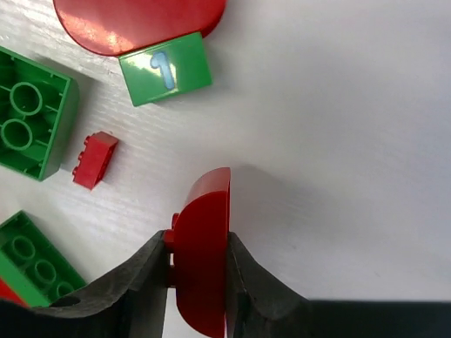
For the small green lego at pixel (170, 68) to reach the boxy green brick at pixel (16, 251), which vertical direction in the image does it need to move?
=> down
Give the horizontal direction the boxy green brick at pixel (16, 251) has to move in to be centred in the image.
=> right
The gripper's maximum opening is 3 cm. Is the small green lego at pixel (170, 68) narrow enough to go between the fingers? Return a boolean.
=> true
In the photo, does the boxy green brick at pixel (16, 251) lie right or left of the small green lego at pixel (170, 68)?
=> left
